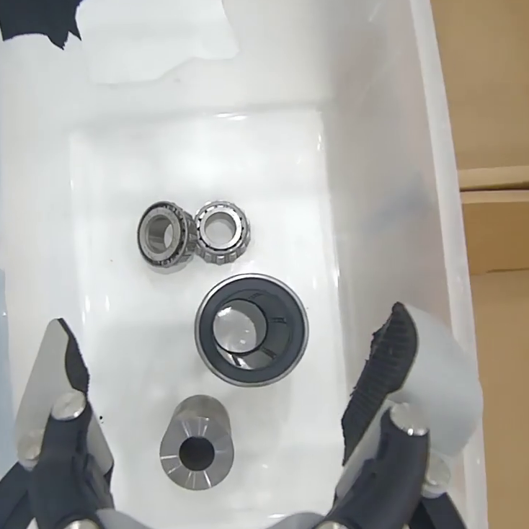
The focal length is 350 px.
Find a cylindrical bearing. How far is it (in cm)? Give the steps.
Pixel: (165, 229)
Edges: (167, 202), (167, 269)
Size in pixels = 269 - 202 = 67 px
True size: about 3.8 cm
Depth = focal length * true size / size in pixels = 350 * 3.8 / 67 = 19.9 cm
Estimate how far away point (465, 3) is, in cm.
22.0
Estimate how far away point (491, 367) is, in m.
0.217
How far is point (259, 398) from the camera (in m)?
0.220
